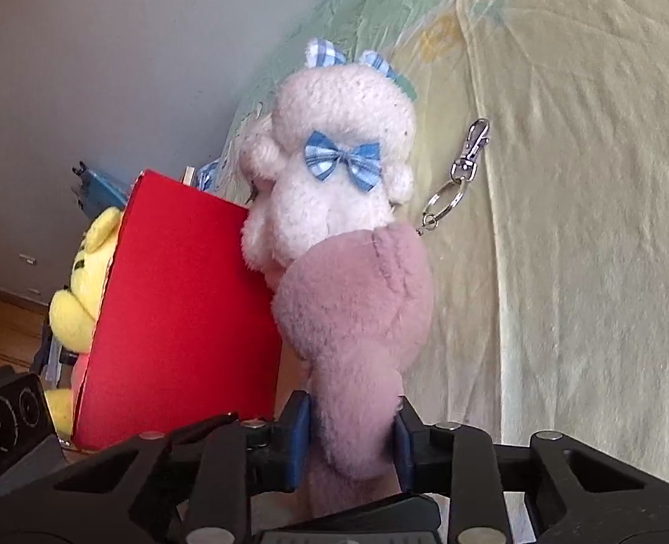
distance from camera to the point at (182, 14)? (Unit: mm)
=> 636 mm
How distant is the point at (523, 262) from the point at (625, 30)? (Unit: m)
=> 0.112 m
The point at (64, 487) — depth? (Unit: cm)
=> 6.4 cm
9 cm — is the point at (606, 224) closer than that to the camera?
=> no
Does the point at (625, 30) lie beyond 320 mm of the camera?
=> no
